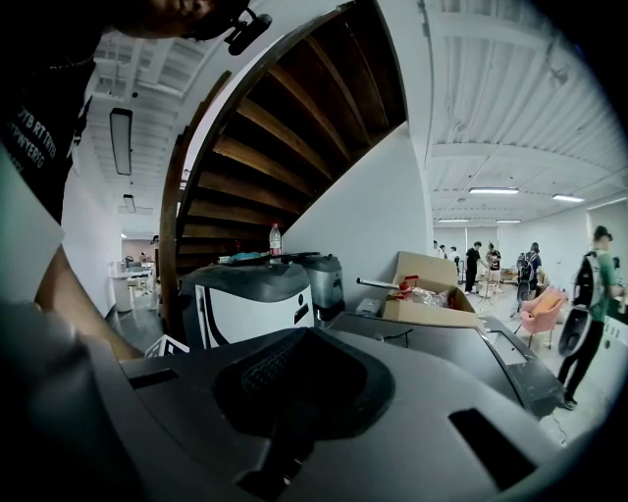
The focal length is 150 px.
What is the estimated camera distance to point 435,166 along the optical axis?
1.910 meters

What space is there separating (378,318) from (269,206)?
1369mm

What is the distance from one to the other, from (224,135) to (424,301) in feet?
5.202

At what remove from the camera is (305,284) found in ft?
2.449

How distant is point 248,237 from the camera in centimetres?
167.3

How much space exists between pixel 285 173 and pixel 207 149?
0.693 metres

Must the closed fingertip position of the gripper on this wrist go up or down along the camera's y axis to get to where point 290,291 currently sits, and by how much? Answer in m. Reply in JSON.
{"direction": "down", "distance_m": 0.109}

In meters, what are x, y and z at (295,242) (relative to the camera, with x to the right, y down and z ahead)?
(-0.193, -0.139, 1.882)

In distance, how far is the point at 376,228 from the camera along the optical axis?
4.675 feet

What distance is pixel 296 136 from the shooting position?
990mm

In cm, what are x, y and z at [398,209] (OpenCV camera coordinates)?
(87.4, -43.9, 130.7)

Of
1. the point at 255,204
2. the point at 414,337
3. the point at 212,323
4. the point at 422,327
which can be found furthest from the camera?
the point at 255,204

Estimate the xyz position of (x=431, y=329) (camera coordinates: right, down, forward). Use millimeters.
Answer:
(449, 286, 423)

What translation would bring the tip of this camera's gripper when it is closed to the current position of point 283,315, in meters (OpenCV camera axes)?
(-0.102, 0.191, 0.444)

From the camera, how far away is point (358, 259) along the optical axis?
1.532 meters

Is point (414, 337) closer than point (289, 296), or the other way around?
point (414, 337)

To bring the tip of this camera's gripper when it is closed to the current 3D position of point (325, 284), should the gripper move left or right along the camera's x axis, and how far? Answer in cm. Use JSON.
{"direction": "right", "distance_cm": 12.1}

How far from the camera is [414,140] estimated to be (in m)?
1.209

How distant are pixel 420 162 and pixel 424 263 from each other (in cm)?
116.2

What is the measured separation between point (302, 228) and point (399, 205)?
1130 millimetres

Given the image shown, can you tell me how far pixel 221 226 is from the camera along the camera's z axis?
4.580 feet

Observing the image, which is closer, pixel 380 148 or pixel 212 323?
pixel 212 323

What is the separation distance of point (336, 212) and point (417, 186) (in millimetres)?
895

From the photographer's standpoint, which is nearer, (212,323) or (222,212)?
(212,323)

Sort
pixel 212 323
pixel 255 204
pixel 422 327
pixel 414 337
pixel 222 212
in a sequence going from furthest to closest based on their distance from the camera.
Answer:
pixel 255 204 → pixel 222 212 → pixel 212 323 → pixel 422 327 → pixel 414 337

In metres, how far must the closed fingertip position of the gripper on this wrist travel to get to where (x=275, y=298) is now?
0.454

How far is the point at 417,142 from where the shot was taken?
4.050ft
